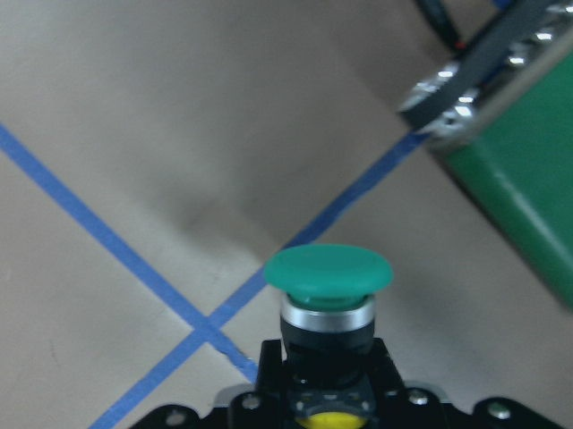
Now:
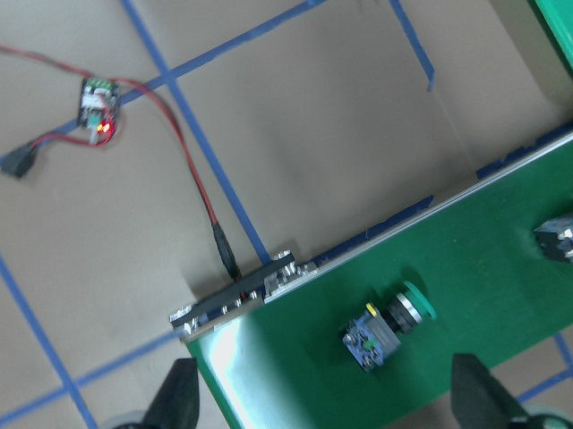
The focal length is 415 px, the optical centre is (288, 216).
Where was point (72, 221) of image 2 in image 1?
[110, 19]
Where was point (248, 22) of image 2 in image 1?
out of view
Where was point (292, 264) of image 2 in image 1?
out of view
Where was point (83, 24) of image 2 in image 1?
out of view
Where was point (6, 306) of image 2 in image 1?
[44, 215]
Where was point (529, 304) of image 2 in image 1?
out of view
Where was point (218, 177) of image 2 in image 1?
out of view
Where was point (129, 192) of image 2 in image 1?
out of view
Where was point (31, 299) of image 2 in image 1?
[85, 191]
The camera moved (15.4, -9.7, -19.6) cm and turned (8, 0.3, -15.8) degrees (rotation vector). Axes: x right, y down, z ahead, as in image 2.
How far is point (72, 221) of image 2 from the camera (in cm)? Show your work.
Match in image 1: (110, 19)
Lens distortion: small
Without the rotation = (110, 19) rotated by (-8, -0.3, 15.8) degrees = (167, 47)
Disparity in y = 47 − 221 = -174 px
Pixels from centre = 47 − 216 = -169 px
Depth = (focal length × move down − pixels from centre × move ahead) ÷ disparity = (415 × (-9.7) − (-169) × (-19.6)) ÷ (-174) = (-4025.5 − 3312.4) ÷ (-174) = -7337.9 ÷ (-174) = 42.2 cm
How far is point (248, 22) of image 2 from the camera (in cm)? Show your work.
Match in image 1: out of view, so can't triangulate
Estimated depth ≈ 42.6 cm
